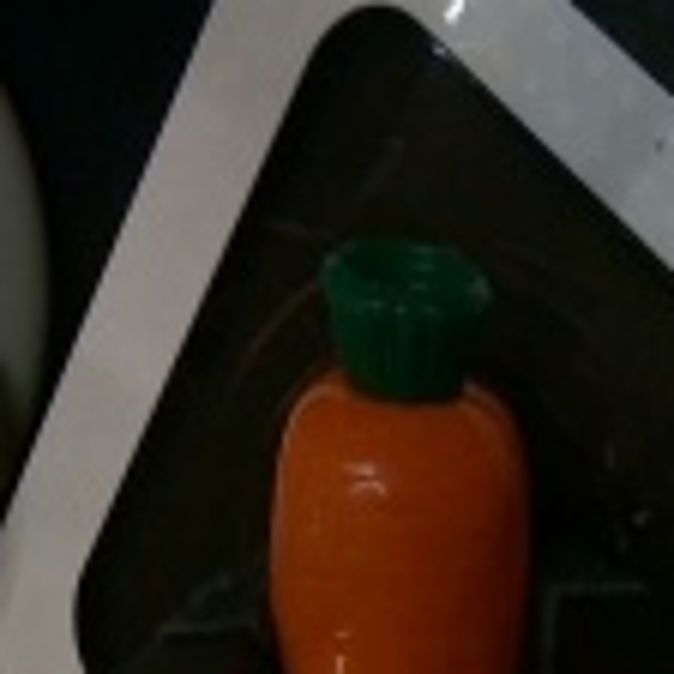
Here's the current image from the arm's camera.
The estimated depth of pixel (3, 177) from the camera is 21.5 centimetres.
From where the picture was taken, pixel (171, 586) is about 20.1 centimetres away.
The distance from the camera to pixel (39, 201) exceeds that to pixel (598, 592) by 11.4 centimetres.
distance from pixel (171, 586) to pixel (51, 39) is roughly 10.4 centimetres
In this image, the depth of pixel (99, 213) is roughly 22.6 centimetres.
